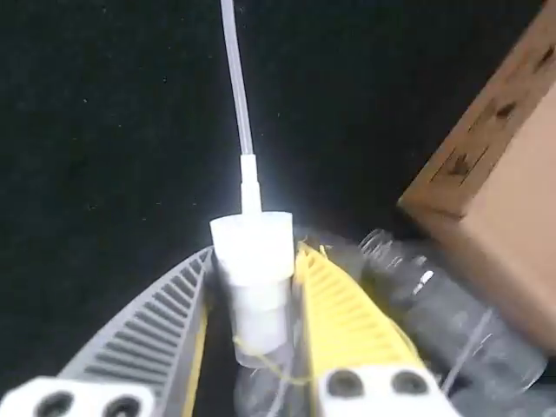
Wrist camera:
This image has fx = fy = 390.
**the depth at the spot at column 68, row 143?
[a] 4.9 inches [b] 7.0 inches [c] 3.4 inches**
b

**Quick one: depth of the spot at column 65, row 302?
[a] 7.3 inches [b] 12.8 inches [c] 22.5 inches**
a

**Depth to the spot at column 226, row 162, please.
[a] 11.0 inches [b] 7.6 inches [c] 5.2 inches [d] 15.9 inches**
b

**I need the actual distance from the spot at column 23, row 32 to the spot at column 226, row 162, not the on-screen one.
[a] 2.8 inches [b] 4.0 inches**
b

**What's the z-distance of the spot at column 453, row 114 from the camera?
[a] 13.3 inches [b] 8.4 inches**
b

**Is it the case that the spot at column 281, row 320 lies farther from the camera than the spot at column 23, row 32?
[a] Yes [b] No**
b

